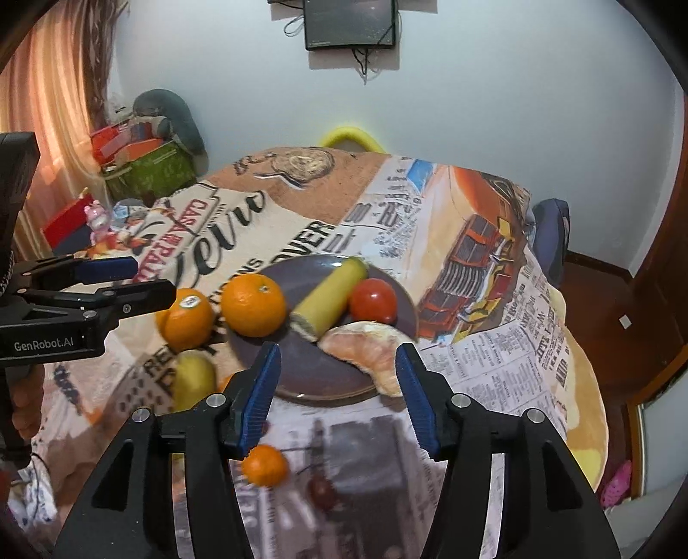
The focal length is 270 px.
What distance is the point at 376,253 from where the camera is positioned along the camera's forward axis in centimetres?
35.4

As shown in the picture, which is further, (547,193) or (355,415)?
(547,193)

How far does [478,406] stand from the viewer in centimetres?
6.9

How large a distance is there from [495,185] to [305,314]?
455mm

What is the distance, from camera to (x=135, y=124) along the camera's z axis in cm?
95.7

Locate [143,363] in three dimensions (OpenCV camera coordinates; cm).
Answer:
(-21.2, 8.7, 22.8)

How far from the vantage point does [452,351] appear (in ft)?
0.780

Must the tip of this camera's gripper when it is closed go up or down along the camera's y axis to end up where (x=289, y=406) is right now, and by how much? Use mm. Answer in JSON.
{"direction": "down", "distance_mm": 65}

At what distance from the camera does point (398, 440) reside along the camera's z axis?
18.4cm

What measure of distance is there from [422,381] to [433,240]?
30.0cm

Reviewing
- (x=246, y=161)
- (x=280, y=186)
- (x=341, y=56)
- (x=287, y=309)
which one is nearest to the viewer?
(x=287, y=309)

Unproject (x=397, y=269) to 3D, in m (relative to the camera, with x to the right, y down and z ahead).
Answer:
(0.077, -0.019, 0.327)

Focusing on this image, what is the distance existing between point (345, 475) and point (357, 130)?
4.186ft

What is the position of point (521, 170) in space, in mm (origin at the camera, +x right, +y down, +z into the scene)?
(918, -566, 986)

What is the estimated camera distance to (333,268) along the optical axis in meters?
0.323

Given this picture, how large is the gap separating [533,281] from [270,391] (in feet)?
1.233

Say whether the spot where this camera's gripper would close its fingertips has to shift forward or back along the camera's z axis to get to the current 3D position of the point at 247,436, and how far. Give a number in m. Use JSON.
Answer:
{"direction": "back", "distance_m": 0.063}

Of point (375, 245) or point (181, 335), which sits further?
point (375, 245)

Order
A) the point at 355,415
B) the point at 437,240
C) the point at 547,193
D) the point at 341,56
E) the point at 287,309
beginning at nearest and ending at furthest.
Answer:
1. the point at 355,415
2. the point at 287,309
3. the point at 437,240
4. the point at 341,56
5. the point at 547,193

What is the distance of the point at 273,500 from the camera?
145 millimetres

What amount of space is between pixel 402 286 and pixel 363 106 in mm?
1100

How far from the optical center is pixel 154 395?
0.660ft

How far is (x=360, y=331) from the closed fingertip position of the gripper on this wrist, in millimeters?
104

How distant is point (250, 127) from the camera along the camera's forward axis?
1.197 m

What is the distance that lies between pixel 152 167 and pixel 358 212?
52.76 inches

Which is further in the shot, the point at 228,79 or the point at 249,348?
the point at 228,79

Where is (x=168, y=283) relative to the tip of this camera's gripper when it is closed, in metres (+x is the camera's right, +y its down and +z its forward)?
(-0.103, -0.037, 0.009)
